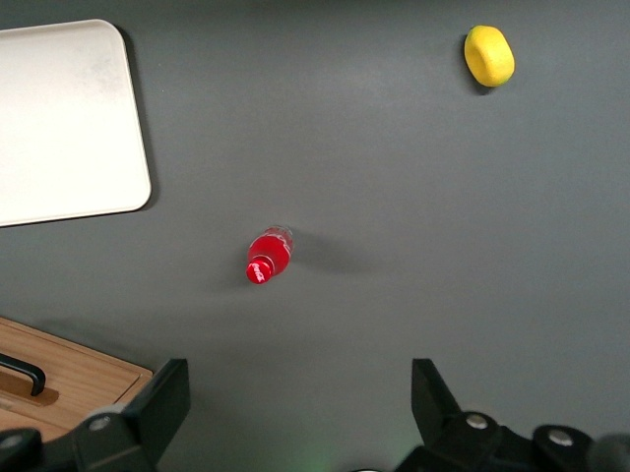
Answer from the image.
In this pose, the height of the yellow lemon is 5.1 cm.
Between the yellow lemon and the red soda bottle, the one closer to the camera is the red soda bottle.
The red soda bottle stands 18.2 cm high.
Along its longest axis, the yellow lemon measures 8.6 cm.
